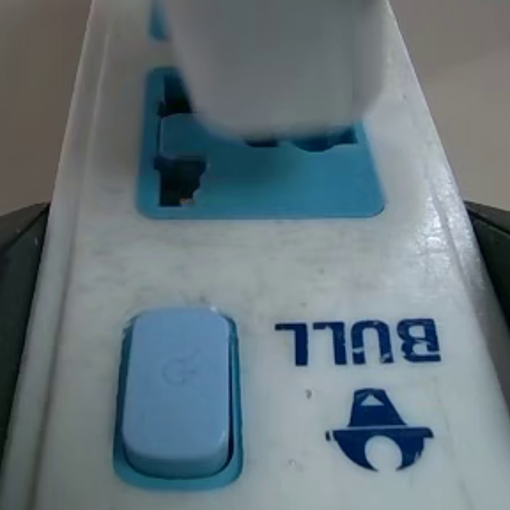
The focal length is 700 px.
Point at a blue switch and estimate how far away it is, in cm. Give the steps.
Location: (176, 427)
Edge pixels: (178, 309), (178, 480)
Size in the image = 480 - 309 = 171 px
Physical size ≈ 1.8 cm
Distance = focal length · physical size / size in the image = 700 · 1.8 / 171 = 7.4 cm
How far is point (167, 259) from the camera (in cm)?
8.6
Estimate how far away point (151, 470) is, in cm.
6.8
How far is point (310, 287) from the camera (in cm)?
8.3
